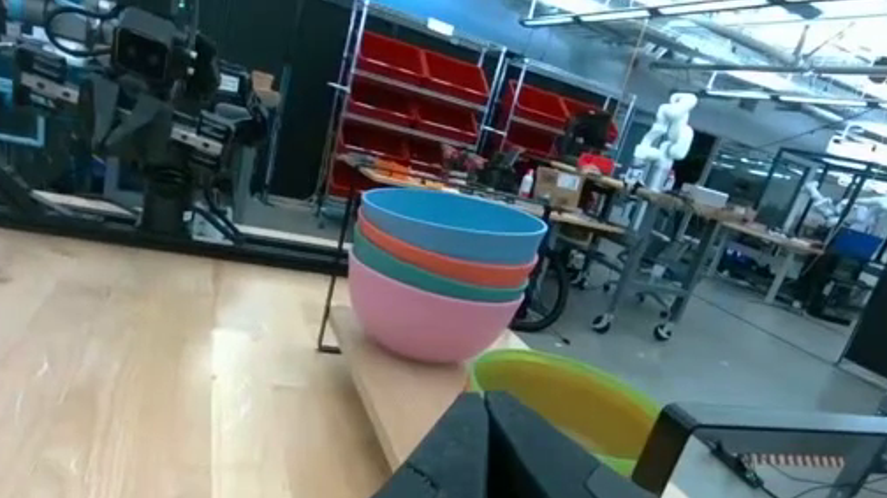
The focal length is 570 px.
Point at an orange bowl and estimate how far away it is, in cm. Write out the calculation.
Pixel: (481, 275)
Edges: (361, 233), (525, 276)
Size in pixels = sqrt((525 - 361)^2 + (276 - 233)^2) = 170 px
Physical size: about 12.5 cm
Depth = focal length * physical size / size in pixels = 570 * 12.5 / 170 = 41.9 cm
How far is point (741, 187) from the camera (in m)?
5.560
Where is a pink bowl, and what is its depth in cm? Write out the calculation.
Pixel: (439, 329)
Edges: (351, 297), (499, 337)
Size in pixels = sqrt((499 - 351)^2 + (337 - 297)^2) = 153 px
Physical size: about 12.1 cm
Depth = focal length * physical size / size in pixels = 570 * 12.1 / 153 = 45.1 cm
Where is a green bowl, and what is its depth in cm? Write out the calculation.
Pixel: (372, 254)
Edges: (354, 247), (514, 300)
Size in pixels = sqrt((514 - 354)^2 + (300 - 247)^2) = 169 px
Physical size: about 12.8 cm
Depth = focal length * physical size / size in pixels = 570 * 12.8 / 169 = 43.2 cm
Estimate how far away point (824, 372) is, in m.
4.195
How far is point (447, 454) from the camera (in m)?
0.076
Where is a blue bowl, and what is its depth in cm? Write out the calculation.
Pixel: (477, 236)
Edges: (362, 207), (538, 242)
Size in pixels = sqrt((538 - 362)^2 + (242 - 207)^2) = 179 px
Physical size: about 13.2 cm
Depth = focal length * physical size / size in pixels = 570 * 13.2 / 179 = 42.0 cm
